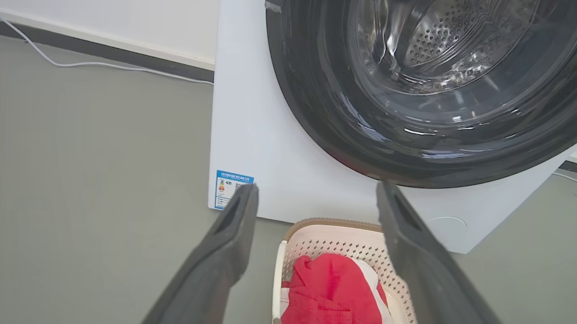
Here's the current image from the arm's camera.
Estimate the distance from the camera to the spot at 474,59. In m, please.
Estimated at 0.461 m.

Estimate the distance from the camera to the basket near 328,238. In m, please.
Estimated at 0.619 m.

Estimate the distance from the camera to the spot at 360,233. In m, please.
Estimated at 0.608 m.

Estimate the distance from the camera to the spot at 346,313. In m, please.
Estimated at 0.531 m.

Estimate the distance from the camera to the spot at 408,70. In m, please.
Estimated at 0.493 m.

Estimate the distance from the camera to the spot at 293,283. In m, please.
Estimated at 0.572 m.

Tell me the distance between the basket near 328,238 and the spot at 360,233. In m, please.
Approximately 0.067 m.

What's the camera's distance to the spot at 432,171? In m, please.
Looks like 0.526 m.

